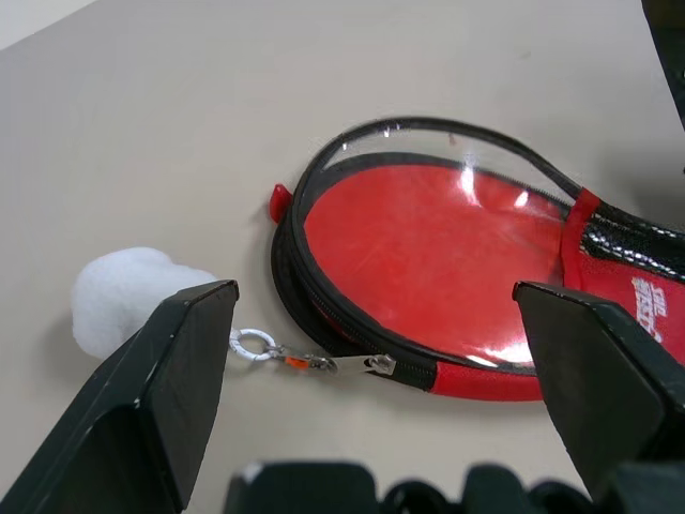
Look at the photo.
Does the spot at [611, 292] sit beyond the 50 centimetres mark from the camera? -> no
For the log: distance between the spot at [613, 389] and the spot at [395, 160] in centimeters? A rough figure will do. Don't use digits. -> twenty-two centimetres
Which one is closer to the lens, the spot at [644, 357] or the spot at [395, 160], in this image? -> the spot at [644, 357]
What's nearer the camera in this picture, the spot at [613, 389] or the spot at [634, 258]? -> the spot at [613, 389]
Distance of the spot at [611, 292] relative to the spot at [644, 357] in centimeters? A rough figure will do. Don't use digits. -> nineteen centimetres
